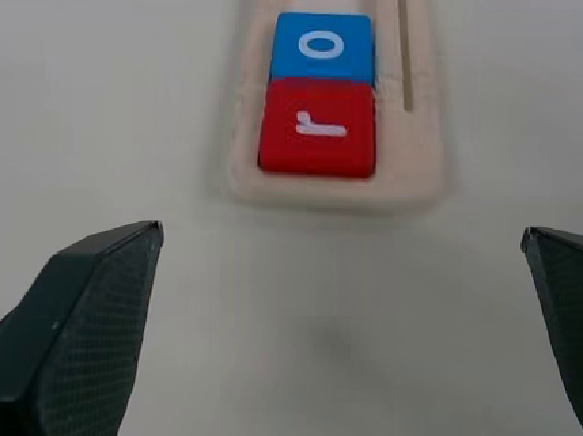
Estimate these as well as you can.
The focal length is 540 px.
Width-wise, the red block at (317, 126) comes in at 3 cm.
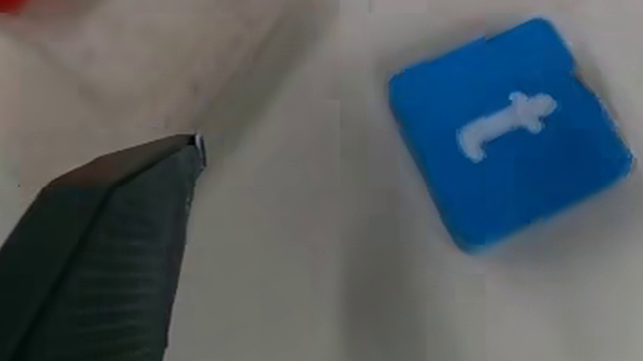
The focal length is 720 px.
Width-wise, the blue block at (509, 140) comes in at 3 cm.
